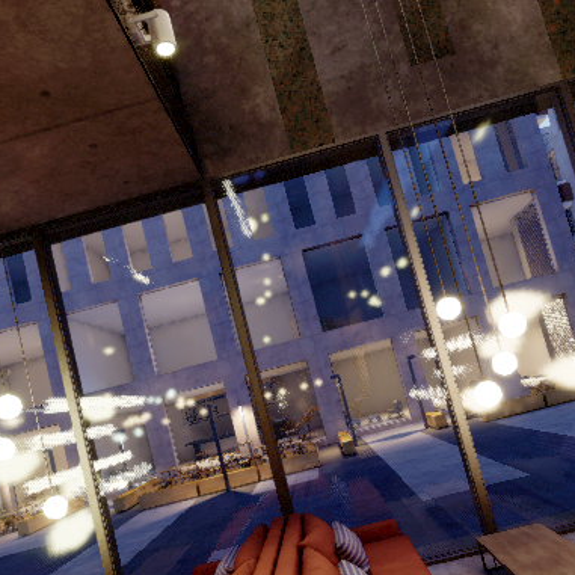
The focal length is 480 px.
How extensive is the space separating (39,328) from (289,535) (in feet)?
73.8

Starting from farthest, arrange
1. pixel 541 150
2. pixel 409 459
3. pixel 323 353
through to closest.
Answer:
pixel 541 150, pixel 323 353, pixel 409 459

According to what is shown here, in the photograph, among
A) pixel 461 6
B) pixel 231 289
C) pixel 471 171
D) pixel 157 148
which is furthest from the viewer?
pixel 471 171

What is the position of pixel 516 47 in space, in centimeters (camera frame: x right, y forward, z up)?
(249, 570, 253)

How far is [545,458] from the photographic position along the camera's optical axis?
30.4ft

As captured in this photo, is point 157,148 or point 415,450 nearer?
point 157,148

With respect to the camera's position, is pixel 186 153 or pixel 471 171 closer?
pixel 186 153

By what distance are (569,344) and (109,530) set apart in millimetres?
26343

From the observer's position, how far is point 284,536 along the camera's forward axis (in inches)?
154

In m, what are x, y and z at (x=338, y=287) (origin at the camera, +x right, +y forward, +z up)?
(3.22, 30.71, -0.21)

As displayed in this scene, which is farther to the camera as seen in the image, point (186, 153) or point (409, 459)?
point (409, 459)

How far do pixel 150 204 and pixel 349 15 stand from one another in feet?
10.0

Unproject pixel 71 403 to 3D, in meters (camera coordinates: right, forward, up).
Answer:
(-2.36, 5.16, -1.29)

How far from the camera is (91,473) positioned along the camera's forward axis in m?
4.97

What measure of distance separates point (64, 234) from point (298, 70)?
10.9 ft

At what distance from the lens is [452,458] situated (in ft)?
37.7

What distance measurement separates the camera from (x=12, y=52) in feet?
11.1

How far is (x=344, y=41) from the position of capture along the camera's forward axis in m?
5.85

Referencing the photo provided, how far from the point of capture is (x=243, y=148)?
18.6 feet

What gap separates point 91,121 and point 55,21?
1.01 m

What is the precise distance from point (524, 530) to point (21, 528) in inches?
708

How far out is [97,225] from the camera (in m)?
6.03

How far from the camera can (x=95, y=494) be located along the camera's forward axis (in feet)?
16.1
